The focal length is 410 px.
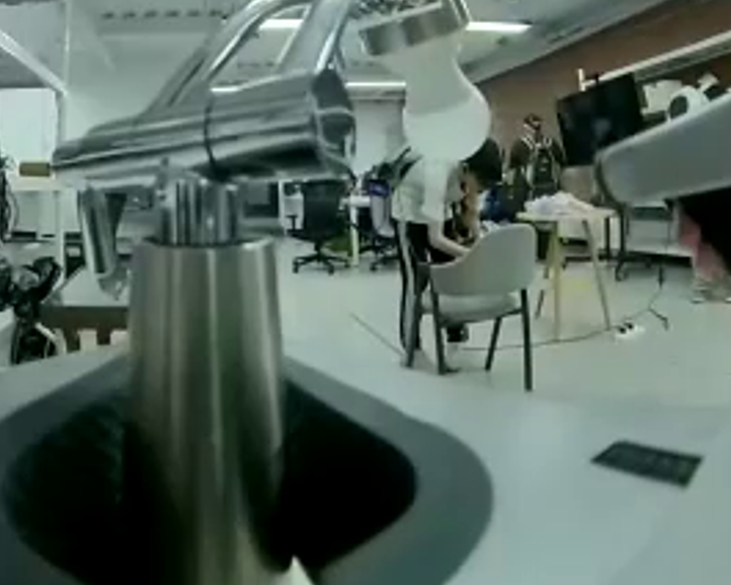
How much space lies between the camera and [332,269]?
4.755 metres

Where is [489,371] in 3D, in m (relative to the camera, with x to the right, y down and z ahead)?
(0.621, 0.401, 2.326)

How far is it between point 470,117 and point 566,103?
483.7 centimetres

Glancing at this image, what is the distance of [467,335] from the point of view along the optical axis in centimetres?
259.2

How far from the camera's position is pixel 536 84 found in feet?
15.453

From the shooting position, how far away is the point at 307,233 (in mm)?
4661

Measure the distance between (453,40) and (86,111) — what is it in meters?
5.066

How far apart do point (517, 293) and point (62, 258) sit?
1.955 m

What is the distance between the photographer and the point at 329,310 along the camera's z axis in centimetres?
329.6

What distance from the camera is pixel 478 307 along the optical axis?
190.8 cm

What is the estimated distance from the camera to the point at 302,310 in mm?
3257

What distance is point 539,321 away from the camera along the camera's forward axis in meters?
2.974

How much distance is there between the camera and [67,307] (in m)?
0.976

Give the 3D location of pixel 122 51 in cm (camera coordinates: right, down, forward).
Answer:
(-269.2, -271.7, 366.8)

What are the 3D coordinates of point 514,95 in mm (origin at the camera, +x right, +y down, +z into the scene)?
(1905, -2162, 4847)
